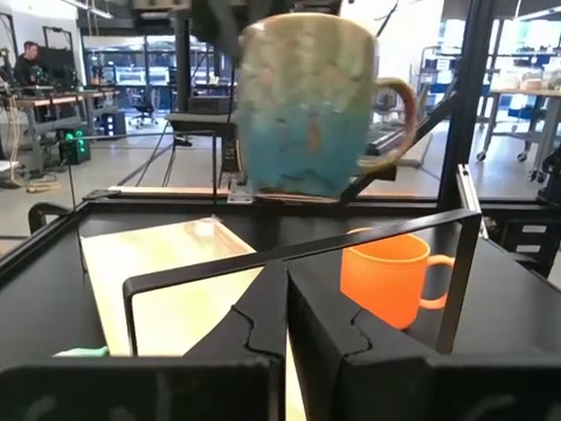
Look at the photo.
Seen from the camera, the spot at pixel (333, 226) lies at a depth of 28.3 inches.
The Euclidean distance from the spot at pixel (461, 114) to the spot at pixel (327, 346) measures 30.8 inches.
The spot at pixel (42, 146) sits 150.0 inches from the camera.
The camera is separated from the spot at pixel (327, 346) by 2.7 inches.
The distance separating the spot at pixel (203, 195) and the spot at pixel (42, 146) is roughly 152.4 inches.
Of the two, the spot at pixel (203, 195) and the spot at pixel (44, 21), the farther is the spot at pixel (44, 21).
